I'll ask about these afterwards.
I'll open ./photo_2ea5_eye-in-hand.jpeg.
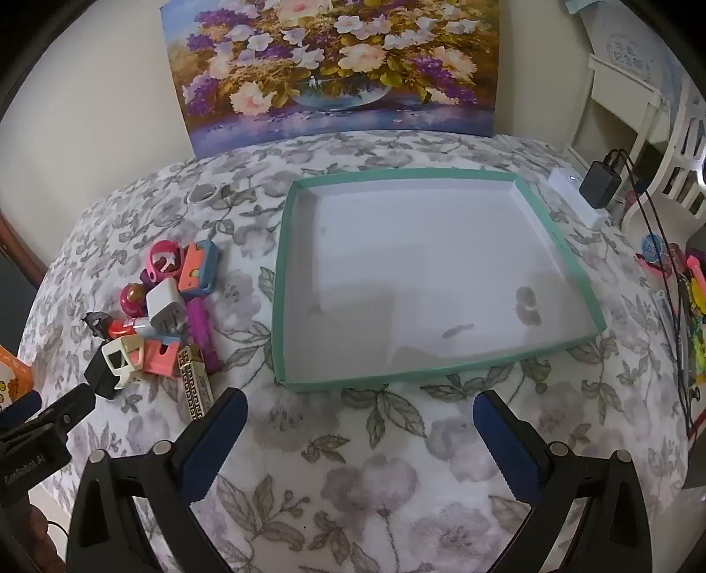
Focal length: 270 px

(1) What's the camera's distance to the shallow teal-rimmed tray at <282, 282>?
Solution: 22.5 cm
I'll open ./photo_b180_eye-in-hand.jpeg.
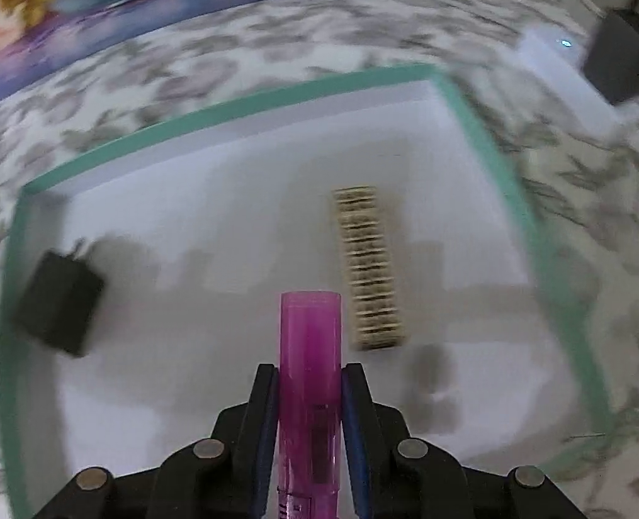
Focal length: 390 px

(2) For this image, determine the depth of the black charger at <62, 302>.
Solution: 16.7 cm
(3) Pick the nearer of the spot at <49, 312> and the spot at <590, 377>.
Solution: the spot at <590, 377>
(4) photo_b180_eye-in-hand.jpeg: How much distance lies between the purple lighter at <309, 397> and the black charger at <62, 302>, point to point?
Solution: 14.2 cm
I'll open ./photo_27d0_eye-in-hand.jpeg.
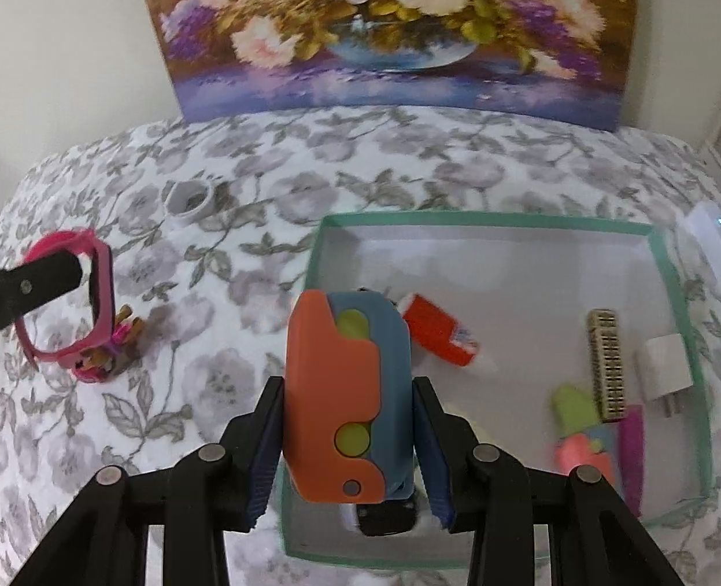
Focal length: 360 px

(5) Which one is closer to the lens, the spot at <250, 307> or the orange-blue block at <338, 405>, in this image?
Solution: the orange-blue block at <338, 405>
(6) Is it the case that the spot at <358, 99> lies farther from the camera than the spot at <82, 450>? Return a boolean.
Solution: true
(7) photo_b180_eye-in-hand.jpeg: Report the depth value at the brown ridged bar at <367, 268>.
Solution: 17.7 cm
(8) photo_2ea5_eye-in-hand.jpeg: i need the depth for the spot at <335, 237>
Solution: 27.2 cm
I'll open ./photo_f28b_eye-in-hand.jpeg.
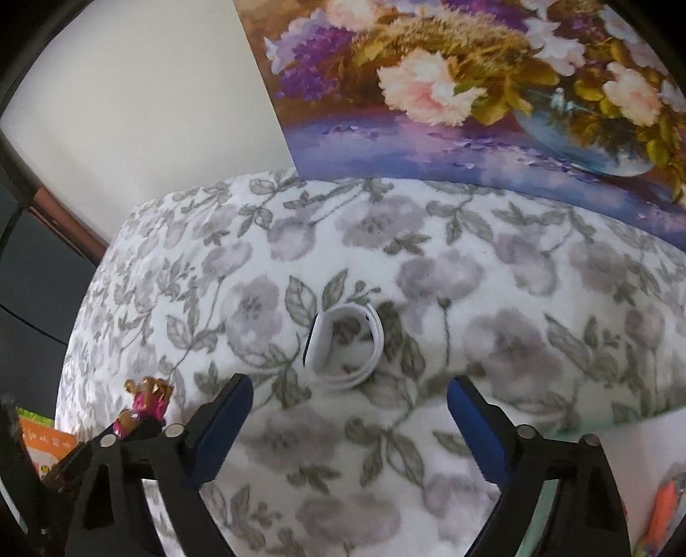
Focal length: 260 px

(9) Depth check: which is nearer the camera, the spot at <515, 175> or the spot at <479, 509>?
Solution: the spot at <479, 509>
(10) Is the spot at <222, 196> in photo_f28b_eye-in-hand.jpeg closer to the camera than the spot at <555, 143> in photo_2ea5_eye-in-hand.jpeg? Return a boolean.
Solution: true
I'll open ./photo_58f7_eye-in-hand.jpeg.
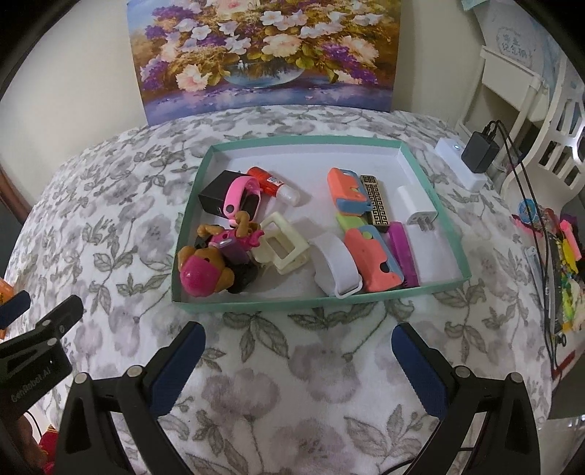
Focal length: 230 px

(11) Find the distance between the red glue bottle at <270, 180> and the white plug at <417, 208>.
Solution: 17.0 cm
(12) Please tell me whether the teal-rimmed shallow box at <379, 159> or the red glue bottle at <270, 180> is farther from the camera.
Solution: the teal-rimmed shallow box
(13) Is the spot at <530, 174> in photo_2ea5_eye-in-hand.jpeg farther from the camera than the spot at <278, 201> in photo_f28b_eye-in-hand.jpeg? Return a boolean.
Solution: true
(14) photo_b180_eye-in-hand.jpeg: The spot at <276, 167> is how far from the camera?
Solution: 22.3 cm
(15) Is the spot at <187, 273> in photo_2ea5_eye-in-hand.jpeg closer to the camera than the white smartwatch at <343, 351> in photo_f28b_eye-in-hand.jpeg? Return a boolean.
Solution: false
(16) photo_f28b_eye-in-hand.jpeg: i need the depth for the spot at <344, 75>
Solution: 16.4 cm
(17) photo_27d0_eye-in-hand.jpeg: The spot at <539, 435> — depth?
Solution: 19.4 cm
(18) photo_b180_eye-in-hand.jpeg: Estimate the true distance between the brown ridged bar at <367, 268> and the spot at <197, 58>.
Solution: 24.4 cm
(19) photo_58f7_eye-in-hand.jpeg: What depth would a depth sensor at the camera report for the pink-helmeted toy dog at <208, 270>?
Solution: 15.7 cm
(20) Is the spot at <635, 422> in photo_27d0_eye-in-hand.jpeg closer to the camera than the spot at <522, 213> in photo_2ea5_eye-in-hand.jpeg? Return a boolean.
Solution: true
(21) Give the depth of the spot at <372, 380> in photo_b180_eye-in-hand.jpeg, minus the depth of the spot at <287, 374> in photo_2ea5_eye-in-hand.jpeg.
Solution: -3.8 cm
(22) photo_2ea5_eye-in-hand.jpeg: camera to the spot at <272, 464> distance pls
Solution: 17.3 cm
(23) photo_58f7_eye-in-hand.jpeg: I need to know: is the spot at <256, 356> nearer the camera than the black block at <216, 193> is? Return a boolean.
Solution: true
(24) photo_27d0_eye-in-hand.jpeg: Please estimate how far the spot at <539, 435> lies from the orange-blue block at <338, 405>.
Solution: 16.2 cm
